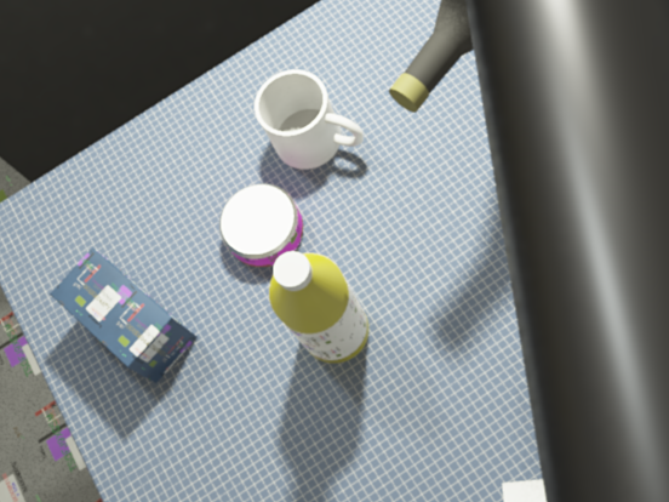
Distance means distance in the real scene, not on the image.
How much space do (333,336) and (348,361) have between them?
8.9 cm

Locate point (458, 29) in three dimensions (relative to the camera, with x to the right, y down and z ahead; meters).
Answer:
(0.103, -0.183, 0.740)

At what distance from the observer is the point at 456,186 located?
952 millimetres

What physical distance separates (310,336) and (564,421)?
56.2 centimetres

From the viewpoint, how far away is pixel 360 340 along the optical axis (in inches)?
35.05

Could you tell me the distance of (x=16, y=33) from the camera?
123.6 centimetres

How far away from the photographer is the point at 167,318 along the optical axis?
882 mm

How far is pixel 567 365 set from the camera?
26.3 centimetres

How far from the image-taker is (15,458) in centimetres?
187.6

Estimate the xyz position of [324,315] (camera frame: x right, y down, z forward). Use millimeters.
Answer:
(-9, 56, 783)

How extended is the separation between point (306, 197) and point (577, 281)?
2.372ft

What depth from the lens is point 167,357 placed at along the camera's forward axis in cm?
92.4

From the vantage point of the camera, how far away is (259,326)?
0.940 m

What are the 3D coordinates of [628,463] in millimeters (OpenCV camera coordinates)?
(78, 56, 237)

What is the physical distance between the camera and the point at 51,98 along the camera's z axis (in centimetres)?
137.2
